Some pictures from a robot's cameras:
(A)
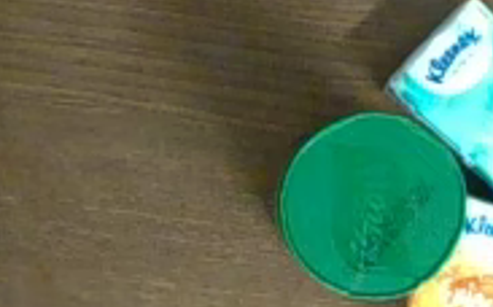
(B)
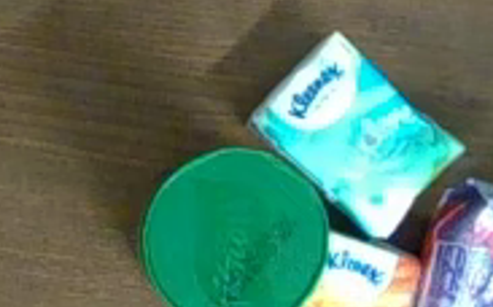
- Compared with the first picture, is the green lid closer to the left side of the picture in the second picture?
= yes
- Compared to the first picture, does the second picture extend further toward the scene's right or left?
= right
